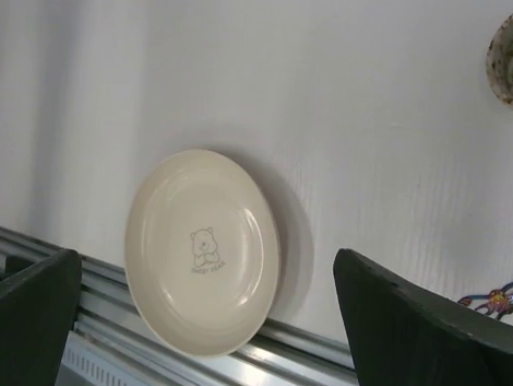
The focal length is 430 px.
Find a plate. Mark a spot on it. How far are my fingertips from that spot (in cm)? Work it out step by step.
Where the fingertips would meet: pixel (206, 252), depth ≈ 14.9 cm
Plate: pixel (201, 234), depth ≈ 43.9 cm
Ahead = object depth - fingertip depth = 43.9 - 14.9 = 29.0 cm
Right of the fingertips ≈ -1.3 cm
Down from the fingertips ≈ 2.1 cm
Total distance = sqrt(ahead^2 + right^2 + down^2) = sqrt(29.0^2 + (-1.3)^2 + 2.1^2) = 29.1 cm
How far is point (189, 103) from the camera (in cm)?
44.9
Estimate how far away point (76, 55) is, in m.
0.59
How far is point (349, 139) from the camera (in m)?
0.34
